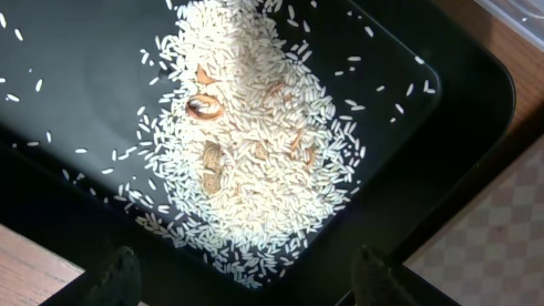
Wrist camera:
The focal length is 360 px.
> How far away does the surface at 82,89 sit from the point where this was shot (mm)? A rough figure will do. Tell me briefly.
It's roughly 176 mm from the lens.
> nearer the camera? the surface at 113,138 or the surface at 509,120
Tell me briefly.
The surface at 509,120 is the nearer one.
> Does the surface at 86,275 lie farther from the camera than the surface at 330,282?
No
> Depth to the surface at 370,286, please. Answer in mm. A rough figure will do. Tell me briefly.
About 88 mm from the camera.
> Estimate the true distance between the surface at 82,89 and the surface at 370,286. Answer in mm. A rough figure will do. Tell me briefly.
Estimated: 162 mm.
> Can you tell how far the surface at 278,176 is from the camera (mm)? A rough figure will do. Tell me briefly.
The camera is 199 mm from the surface at 278,176.
